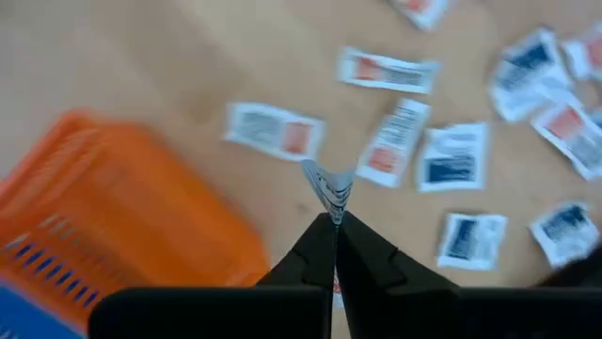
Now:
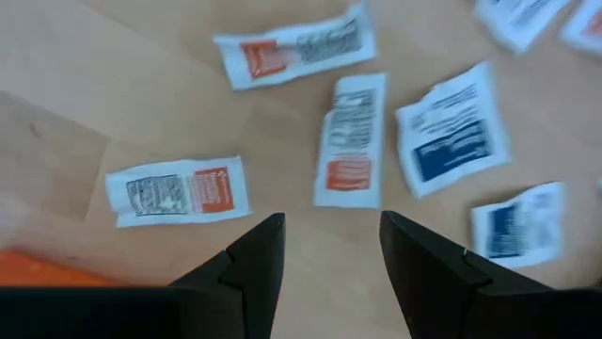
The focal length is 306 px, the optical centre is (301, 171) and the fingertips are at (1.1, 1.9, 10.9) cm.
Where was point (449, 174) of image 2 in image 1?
[443, 184]
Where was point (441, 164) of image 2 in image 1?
[441, 175]
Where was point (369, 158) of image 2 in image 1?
[400, 154]
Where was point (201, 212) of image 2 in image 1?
[282, 150]
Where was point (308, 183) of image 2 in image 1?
[356, 156]
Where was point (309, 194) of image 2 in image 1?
[355, 164]
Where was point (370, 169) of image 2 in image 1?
[398, 161]
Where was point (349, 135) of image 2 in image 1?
[394, 134]
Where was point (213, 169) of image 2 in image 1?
[303, 124]
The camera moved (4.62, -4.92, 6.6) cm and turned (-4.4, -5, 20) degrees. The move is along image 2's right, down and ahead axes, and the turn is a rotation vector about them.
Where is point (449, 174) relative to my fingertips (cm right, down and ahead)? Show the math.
Same point in image 1: (443, 184)
Lens distortion: small
With the camera's turn undone = (443, 184) rotated by (4.4, 5, -20) degrees = (469, 104)
Parallax in y = 104 - 174 = -70 px
Pixels from centre = 104 - 171 = -67 px
Depth = (focal length * move down - pixels from centre * move ahead) / parallax = (306 * (-4.92) - (-67) * 6.6) / (-70) = (-1505.52 - (-442.2)) / (-70) = -1063.32 / (-70) = 15.2 cm
Right of the camera = (x - centre x) * depth / focal length = (449 - 301) * 15.2 / 306 = 7.4 cm
Down from the camera = (y - centre y) * depth / focal length = (174 - 171) * 15.2 / 306 = 0.1 cm
Offset = (right, down, depth) - fingertips = (7.4, 0.1, 15.2) - (1.1, 1.9, 10.9) = (6.3, -1.8, 4.3) cm
Is that point where the fingertips would close? no
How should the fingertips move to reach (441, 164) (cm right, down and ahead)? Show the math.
Same point in image 1: (441, 175)
Lens distortion: small
With the camera's turn undone = (441, 175) rotated by (4.4, 5, -20) degrees = (464, 96)
Parallax in y = 96 - 164 = -68 px
Pixels from centre = 96 - 171 = -75 px
Depth = (focal length * move down - pixels from centre * move ahead) / parallax = (306 * (-4.92) - (-75) * 6.6) / (-68) = (-1505.52 - (-495)) / (-68) = -1010.52 / (-68) = 14.9 cm
Right of the camera = (x - centre x) * depth / focal length = (441 - 301) * 14.9 / 306 = 6.8 cm
Down from the camera = (y - centre y) * depth / focal length = (164 - 171) * 14.9 / 306 = -0.3 cm
Offset = (right, down, depth) - fingertips = (6.8, -0.3, 14.9) - (1.1, 1.9, 10.9) = (5.7, -2.2, 4.0) cm
Is that point where the fingertips would close? no
